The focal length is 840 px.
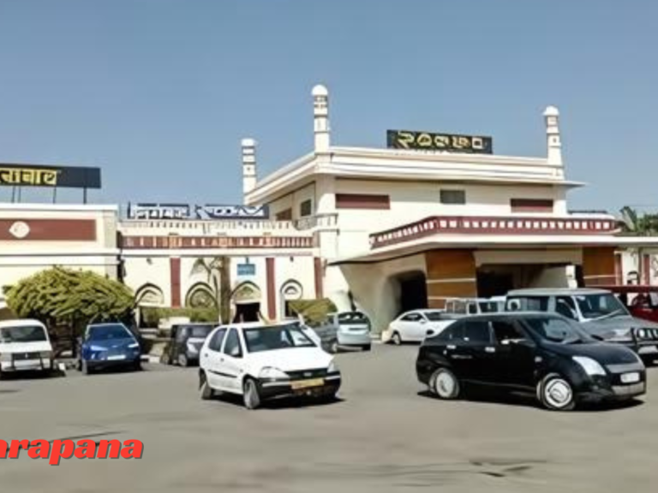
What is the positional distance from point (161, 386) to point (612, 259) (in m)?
26.9

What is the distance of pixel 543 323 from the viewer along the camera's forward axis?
13966 millimetres

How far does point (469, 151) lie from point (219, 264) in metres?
19.5

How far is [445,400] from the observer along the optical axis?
14.9 m

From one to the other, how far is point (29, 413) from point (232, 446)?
6.67 m

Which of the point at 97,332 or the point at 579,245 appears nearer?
the point at 97,332

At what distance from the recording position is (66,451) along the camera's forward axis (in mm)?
11026

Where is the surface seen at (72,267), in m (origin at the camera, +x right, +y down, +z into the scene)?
(-11.82, 0.97, 39.46)

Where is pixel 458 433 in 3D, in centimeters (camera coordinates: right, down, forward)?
(173, 250, 1119)

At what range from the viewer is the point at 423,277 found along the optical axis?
136 feet

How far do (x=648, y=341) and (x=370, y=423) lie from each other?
27.7ft

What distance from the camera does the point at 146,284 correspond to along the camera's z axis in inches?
1643

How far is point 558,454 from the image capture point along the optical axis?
9.42 m

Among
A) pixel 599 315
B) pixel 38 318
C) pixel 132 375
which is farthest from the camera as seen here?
pixel 38 318

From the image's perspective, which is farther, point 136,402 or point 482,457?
point 136,402

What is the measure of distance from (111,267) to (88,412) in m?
25.3

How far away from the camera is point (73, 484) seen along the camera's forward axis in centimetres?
864

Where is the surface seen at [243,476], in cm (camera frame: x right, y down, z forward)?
(-88, 239, 880)

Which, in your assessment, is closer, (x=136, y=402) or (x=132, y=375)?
(x=136, y=402)

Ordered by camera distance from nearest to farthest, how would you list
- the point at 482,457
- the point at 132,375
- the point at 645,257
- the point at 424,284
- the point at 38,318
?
the point at 482,457, the point at 132,375, the point at 38,318, the point at 424,284, the point at 645,257

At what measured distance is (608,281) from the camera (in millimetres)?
40536

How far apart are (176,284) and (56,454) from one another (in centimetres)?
3164

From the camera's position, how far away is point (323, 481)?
331 inches
